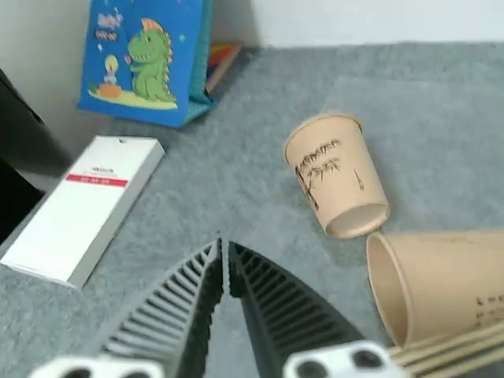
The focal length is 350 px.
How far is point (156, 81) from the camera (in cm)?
44.5
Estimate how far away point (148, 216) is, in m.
0.377
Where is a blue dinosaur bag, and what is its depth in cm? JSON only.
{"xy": [150, 55], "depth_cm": 44.6}
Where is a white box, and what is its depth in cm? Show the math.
Position in the image: (79, 205)
Edge pixels: (39, 275), (134, 137)
Span in pixels = sqrt((134 - 39)**2 + (275 - 137)**2) = 168 px
Real span ~ 18.5 cm
Distance from the camera = focal length * real span / span in pixels = 350 * 18.5 / 168 = 38.5 cm
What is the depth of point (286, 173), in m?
0.364
